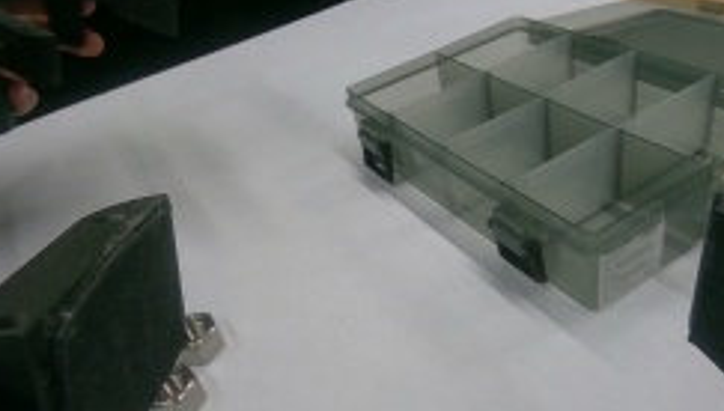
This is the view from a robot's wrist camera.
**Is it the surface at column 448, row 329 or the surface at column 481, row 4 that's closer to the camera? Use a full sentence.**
Of the surface at column 448, row 329 and the surface at column 481, row 4, nearest the camera position is the surface at column 448, row 329.

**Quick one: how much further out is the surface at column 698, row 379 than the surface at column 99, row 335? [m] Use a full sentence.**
How much farther the surface at column 698, row 379 is than the surface at column 99, row 335 from the camera: 0.139 meters.

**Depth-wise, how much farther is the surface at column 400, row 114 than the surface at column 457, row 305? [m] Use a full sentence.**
Seen from the camera, the surface at column 400, row 114 lies further off than the surface at column 457, row 305 by about 0.069 meters.

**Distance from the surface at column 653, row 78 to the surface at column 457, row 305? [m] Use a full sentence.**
Measured in 3D, the distance from the surface at column 457, row 305 to the surface at column 653, row 78 is 0.169 meters.

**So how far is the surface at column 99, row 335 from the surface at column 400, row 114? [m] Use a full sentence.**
The surface at column 99, row 335 and the surface at column 400, row 114 sit about 0.280 meters from each other.

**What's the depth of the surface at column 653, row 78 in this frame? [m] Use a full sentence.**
In this image, the depth of the surface at column 653, row 78 is roughly 0.336 meters.

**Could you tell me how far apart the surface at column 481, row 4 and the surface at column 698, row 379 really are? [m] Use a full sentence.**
The segment joining the surface at column 481, row 4 and the surface at column 698, row 379 has a length of 0.438 meters.

